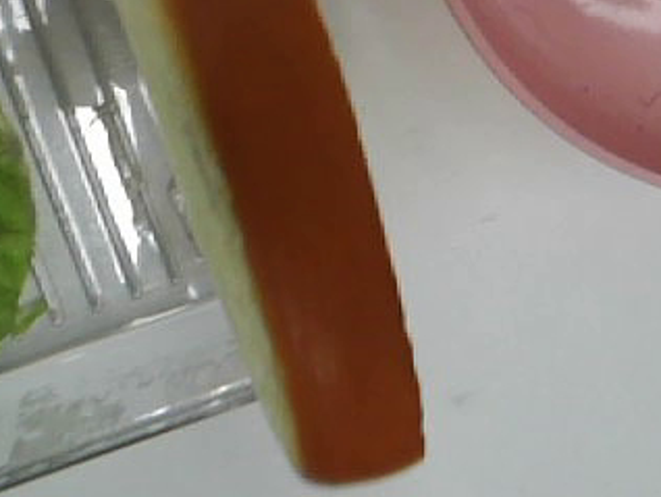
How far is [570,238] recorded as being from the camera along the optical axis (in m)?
0.295

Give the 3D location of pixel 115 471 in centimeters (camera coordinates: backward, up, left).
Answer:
(-29.7, -6.1, 6.0)

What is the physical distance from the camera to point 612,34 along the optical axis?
27.3 centimetres

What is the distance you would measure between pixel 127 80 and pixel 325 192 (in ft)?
0.467

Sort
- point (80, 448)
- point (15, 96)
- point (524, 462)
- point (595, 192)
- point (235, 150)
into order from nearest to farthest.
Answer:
1. point (235, 150)
2. point (80, 448)
3. point (15, 96)
4. point (595, 192)
5. point (524, 462)

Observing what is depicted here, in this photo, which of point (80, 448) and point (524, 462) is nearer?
point (80, 448)

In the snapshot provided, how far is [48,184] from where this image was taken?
0.883ft

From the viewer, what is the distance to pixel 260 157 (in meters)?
0.135

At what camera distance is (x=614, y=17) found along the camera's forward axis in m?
0.272

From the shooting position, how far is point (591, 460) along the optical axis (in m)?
0.318

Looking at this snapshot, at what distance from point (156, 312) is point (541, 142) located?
0.116 m

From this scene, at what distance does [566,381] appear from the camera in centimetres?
30.9

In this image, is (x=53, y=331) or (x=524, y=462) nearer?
(x=53, y=331)

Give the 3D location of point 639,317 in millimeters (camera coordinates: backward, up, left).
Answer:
(-306, -19, -90)

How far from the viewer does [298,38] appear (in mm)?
135

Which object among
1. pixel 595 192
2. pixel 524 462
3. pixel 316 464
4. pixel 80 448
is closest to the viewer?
pixel 316 464

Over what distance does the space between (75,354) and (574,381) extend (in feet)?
0.469

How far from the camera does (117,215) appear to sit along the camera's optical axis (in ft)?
0.899

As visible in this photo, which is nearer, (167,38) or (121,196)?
(167,38)

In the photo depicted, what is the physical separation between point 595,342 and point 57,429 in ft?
0.503

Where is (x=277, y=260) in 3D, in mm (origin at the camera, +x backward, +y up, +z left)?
(-138, -2, 7)

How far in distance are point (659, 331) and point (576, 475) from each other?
0.050 m

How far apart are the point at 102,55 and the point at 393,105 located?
0.258 ft
